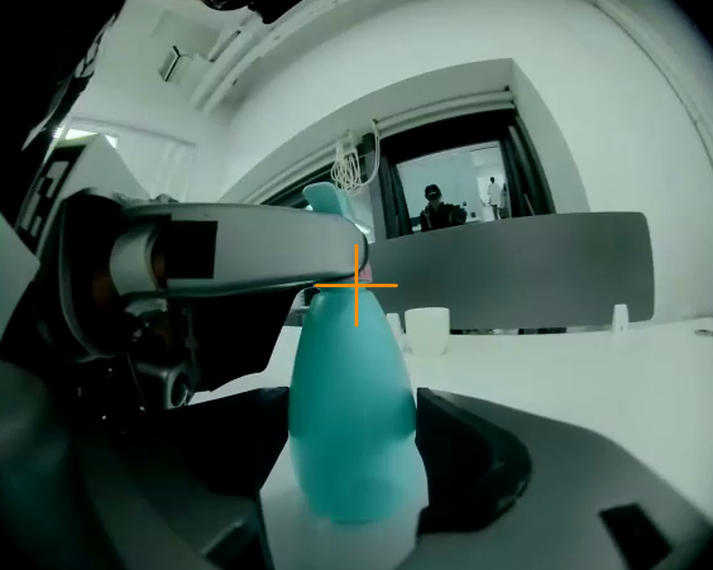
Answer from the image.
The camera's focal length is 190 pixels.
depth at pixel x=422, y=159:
1075 mm
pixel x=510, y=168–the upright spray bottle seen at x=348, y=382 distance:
1260 mm
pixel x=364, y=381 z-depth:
66 mm
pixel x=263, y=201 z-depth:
1332 mm
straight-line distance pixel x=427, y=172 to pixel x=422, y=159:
97 mm
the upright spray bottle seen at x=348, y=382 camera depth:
65 mm
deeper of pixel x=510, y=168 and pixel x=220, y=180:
pixel x=220, y=180
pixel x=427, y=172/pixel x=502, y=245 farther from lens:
pixel x=427, y=172
